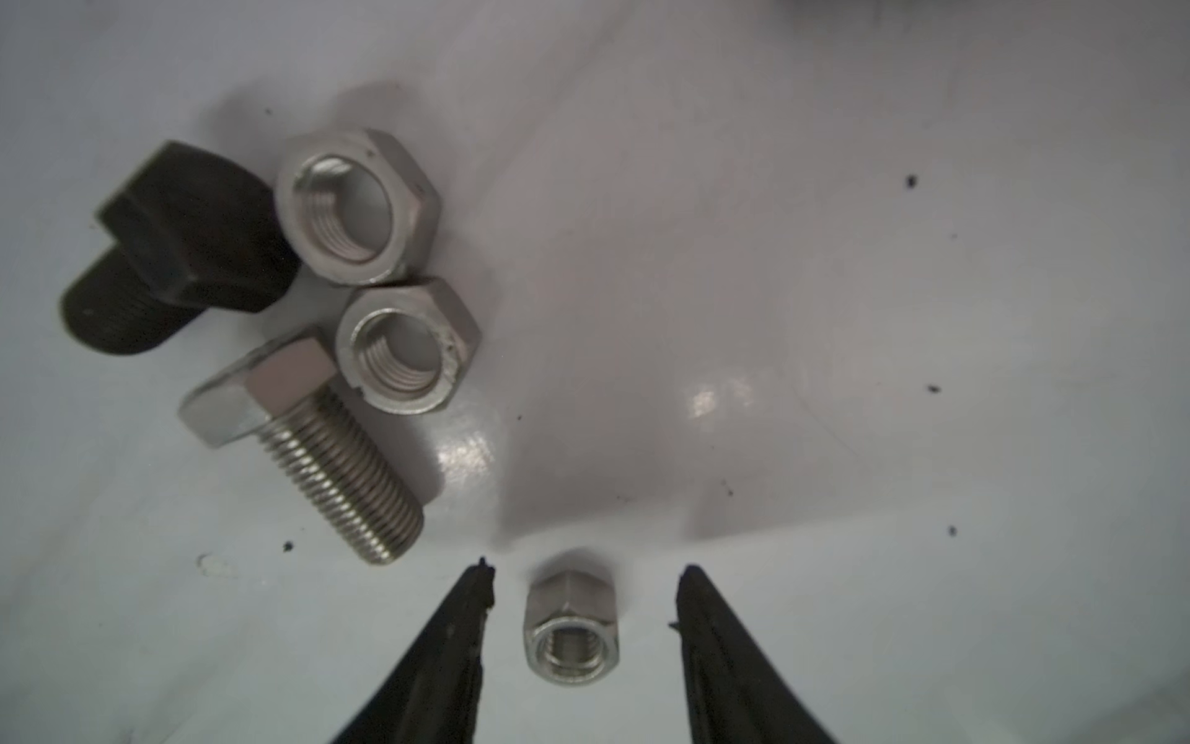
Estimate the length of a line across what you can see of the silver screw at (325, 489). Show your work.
Actual size ≈ 4.8 cm
Edges: (238, 361), (376, 564)
Size in the image = √((376 − 238)² + (564 − 361)²) = 245 px
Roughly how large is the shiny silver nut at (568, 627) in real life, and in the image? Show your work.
Actual size ≈ 2.3 cm
Edges: (524, 630), (617, 625)
Size in the image = √((617 − 524)² + (630 − 625)²) = 93 px
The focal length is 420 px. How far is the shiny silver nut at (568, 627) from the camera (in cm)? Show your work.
Distance = focal length × actual size ÷ size in the image = 420 × 2.3 ÷ 93 = 10.4 cm
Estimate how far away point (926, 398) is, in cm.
9.3
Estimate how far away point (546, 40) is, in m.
0.073
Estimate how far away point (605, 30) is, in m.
0.072
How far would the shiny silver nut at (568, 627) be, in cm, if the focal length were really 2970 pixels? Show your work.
Distance = focal length × actual size ÷ size in the image = 2970 × 2.3 ÷ 93 = 73.5 cm
